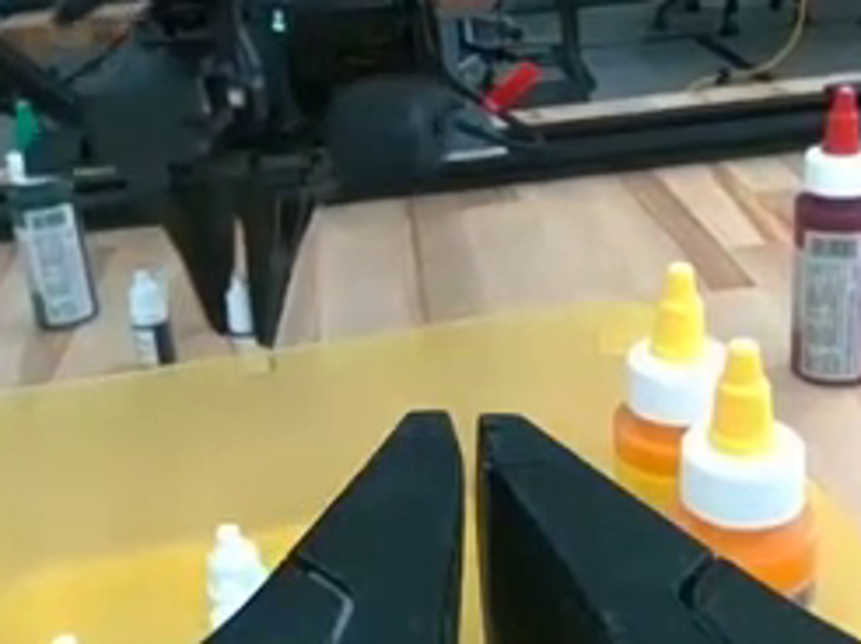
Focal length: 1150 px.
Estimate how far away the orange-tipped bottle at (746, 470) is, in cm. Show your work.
Actual size ≈ 2.6 cm
Endpoints: (684, 470), (806, 470)
Size in pixels = 806 − 684 = 122 px
Depth = focal length × actual size ÷ size in pixels = 1150 × 2.6 ÷ 122 = 24.5 cm
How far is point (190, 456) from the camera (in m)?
0.406
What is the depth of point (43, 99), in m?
0.751
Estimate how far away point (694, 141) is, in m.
0.771
